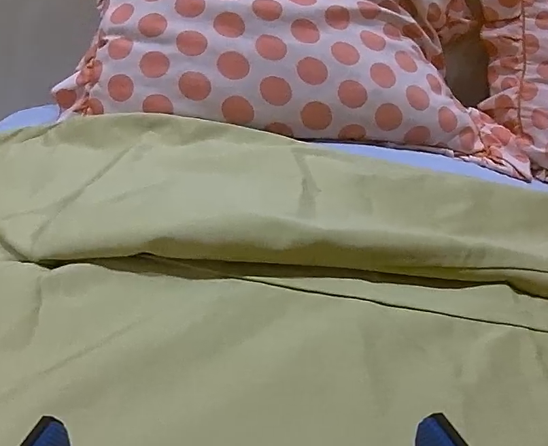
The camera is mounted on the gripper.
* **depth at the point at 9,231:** 8.1 inches
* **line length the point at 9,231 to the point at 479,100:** 22.3 inches
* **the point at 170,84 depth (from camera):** 14.2 inches
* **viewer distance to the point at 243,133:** 14.1 inches
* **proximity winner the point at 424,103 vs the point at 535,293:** the point at 535,293
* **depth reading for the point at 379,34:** 16.0 inches
